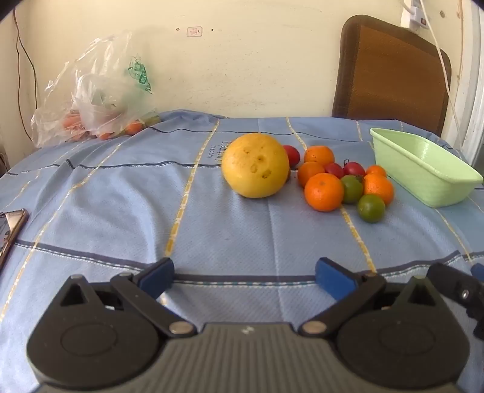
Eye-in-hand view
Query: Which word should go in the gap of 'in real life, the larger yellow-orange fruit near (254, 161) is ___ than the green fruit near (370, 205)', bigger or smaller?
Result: bigger
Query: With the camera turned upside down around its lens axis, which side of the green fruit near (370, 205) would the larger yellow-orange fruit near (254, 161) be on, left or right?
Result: right
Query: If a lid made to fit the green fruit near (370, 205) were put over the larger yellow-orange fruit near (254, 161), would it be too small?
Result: yes
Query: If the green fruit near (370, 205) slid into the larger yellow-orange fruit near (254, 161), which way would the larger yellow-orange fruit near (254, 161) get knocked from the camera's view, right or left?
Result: left
